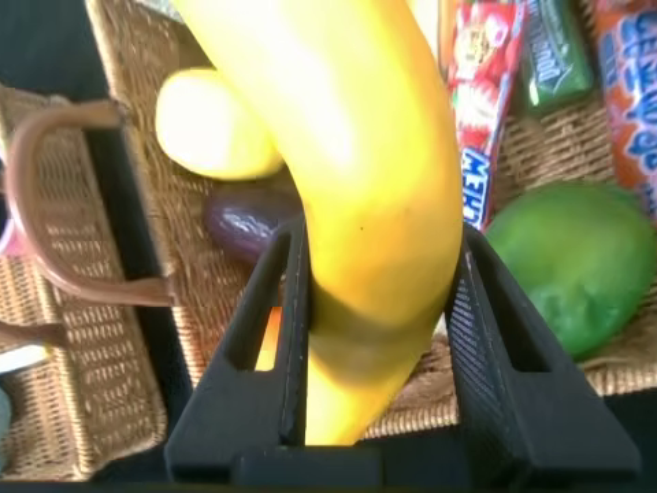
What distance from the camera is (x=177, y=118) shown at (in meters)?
0.241

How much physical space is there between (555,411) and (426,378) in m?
0.169

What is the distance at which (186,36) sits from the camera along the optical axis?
31.2cm

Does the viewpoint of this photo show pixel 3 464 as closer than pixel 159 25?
No

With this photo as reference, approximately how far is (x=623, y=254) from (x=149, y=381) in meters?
0.320

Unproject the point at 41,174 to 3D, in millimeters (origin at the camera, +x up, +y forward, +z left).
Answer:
(52, 324, 207)

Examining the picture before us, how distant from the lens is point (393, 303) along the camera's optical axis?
0.102 metres

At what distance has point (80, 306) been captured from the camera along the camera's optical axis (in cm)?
31.3

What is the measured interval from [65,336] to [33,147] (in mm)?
136

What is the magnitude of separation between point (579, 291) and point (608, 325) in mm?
18

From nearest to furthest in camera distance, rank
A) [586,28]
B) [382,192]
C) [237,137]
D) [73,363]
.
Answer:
1. [382,192]
2. [586,28]
3. [237,137]
4. [73,363]

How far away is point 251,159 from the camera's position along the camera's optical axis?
0.245m

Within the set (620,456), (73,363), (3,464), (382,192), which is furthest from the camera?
(3,464)

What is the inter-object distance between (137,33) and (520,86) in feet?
0.754

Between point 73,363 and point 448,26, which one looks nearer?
point 448,26

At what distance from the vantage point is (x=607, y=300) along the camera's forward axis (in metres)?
0.156

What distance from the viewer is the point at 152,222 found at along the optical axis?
246 millimetres

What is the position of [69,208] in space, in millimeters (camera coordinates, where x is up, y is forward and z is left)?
(28, 333, 192)

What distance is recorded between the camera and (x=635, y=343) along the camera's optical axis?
0.171 meters

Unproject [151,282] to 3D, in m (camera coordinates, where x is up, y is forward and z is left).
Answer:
(-0.019, 0.238, 0.094)

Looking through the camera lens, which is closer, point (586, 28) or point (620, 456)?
point (620, 456)

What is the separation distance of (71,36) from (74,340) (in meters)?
0.261

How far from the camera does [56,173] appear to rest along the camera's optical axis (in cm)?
33.4
